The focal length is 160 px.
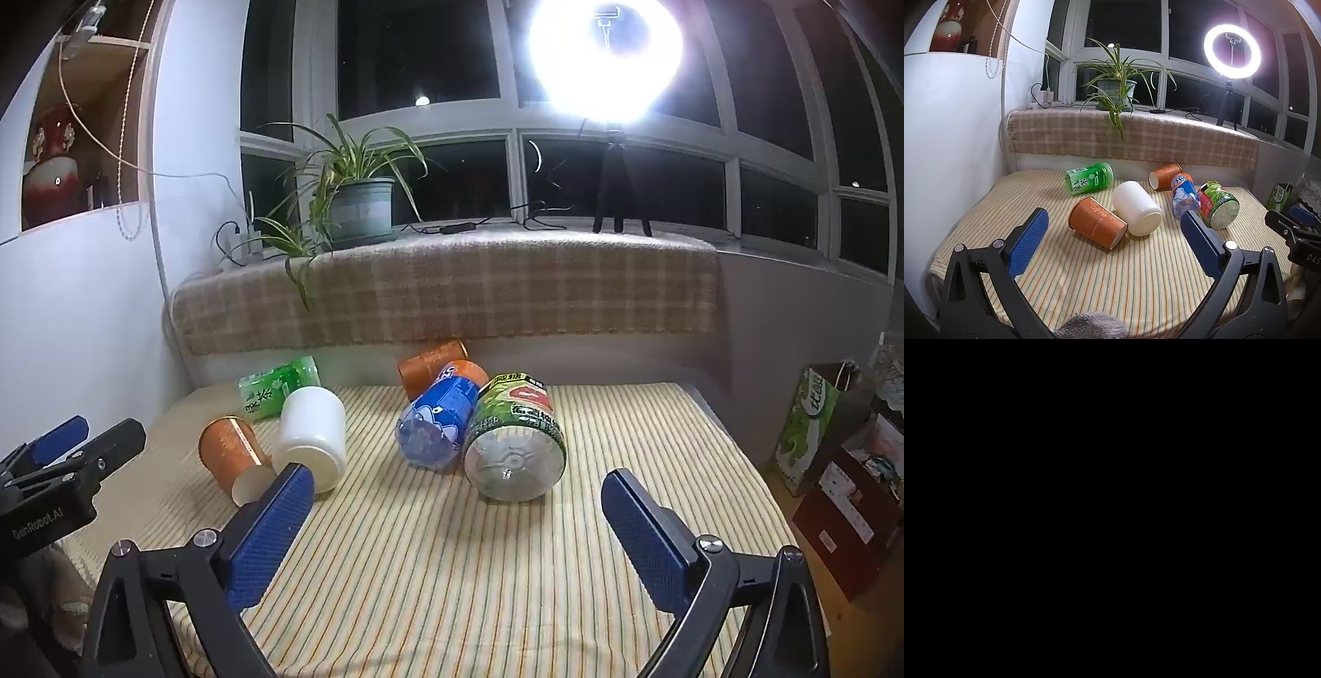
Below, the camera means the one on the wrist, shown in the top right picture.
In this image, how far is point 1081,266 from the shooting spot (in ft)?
0.68

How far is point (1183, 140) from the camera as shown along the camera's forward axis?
0.44 m

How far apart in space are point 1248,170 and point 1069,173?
65.8 cm

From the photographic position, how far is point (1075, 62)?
38.58 inches

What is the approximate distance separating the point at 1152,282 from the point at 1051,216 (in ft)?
0.75

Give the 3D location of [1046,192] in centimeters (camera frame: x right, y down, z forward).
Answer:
(-17.1, 6.9, 38.4)

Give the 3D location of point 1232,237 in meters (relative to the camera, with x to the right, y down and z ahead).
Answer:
(0.264, 0.160, 0.255)

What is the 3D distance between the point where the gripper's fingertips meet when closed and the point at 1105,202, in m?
0.25

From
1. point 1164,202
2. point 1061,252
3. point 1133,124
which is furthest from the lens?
point 1133,124

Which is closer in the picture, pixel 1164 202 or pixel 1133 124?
pixel 1164 202

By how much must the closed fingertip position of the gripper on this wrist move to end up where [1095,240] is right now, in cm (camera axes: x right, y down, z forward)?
(-2.8, 8.7, 10.6)

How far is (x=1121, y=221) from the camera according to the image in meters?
0.24

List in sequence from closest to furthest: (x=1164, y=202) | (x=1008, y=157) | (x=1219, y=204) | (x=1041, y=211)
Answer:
(x=1041, y=211) → (x=1219, y=204) → (x=1164, y=202) → (x=1008, y=157)

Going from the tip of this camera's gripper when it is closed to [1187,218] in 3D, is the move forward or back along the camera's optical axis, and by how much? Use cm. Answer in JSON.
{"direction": "back", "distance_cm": 3.6}

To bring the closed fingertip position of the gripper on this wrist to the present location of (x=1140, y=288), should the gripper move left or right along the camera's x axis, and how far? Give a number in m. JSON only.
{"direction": "right", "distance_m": 0.039}

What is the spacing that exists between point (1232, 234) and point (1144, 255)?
0.22 m

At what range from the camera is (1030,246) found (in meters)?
0.07

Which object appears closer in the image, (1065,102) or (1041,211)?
(1041,211)

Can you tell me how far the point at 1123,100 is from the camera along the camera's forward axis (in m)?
0.38

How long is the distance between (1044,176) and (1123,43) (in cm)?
109.5

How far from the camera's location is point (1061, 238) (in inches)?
10.14

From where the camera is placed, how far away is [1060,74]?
0.97 metres

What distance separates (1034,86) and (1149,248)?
0.70 m

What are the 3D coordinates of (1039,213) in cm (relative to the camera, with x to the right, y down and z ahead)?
(-4.8, 3.2, 9.4)

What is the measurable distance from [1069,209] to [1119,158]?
217 mm

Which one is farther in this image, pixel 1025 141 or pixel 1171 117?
pixel 1171 117

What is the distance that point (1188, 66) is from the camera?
0.96 m
